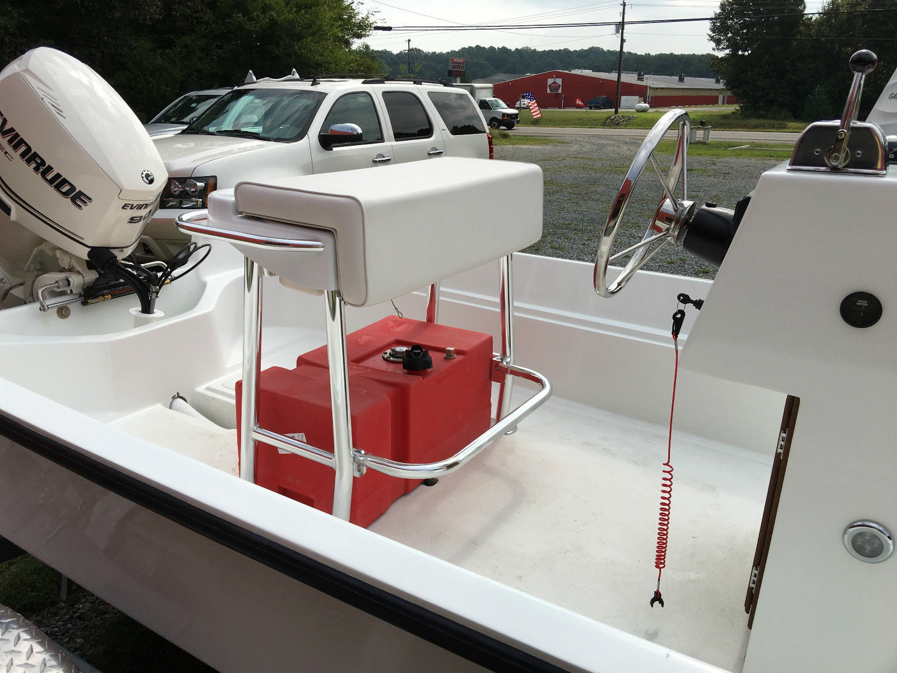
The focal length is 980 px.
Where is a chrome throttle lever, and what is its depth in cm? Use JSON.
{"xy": [850, 107], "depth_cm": 150.9}
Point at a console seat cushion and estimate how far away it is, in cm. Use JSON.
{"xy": [406, 219], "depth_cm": 184.3}
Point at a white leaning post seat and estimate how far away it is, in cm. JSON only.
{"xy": [377, 267], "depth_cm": 179.3}
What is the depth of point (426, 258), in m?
1.925
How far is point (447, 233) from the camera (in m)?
1.971
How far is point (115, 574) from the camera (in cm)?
192.7
